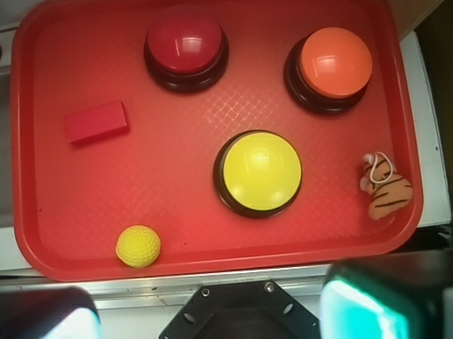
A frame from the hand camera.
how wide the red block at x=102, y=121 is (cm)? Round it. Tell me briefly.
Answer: Maybe 3cm.
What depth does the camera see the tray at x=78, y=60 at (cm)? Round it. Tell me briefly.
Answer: The depth is 29cm.
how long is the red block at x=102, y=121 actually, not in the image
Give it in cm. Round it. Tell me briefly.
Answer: Roughly 6cm.
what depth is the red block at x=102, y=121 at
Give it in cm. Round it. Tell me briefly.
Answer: The camera is 28cm from the red block at x=102, y=121.
